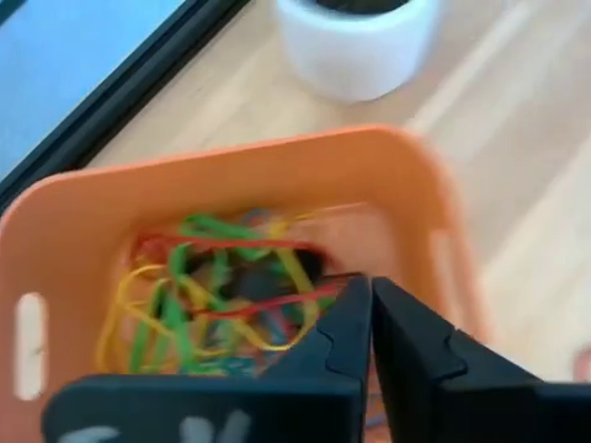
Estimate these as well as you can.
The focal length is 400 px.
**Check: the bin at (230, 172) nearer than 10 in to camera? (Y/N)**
Y

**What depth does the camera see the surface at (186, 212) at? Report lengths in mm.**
232 mm

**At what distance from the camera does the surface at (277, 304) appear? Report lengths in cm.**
20.8 cm

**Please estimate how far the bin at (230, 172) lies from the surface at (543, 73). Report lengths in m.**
0.219 m

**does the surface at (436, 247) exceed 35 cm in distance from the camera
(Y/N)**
N

